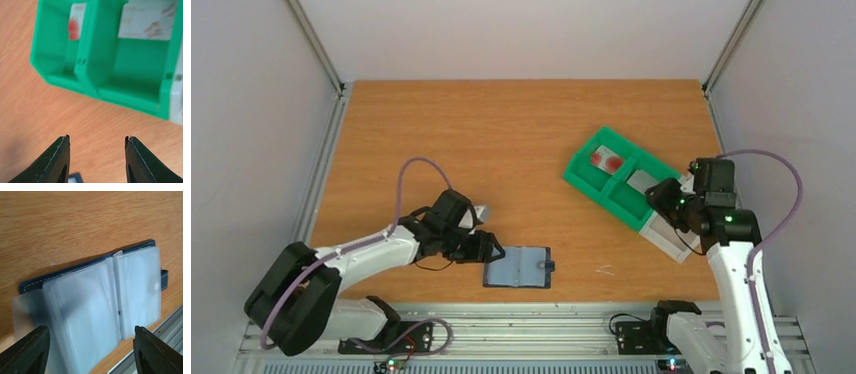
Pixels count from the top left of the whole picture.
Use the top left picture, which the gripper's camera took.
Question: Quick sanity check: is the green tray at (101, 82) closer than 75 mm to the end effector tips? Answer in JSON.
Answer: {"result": false}

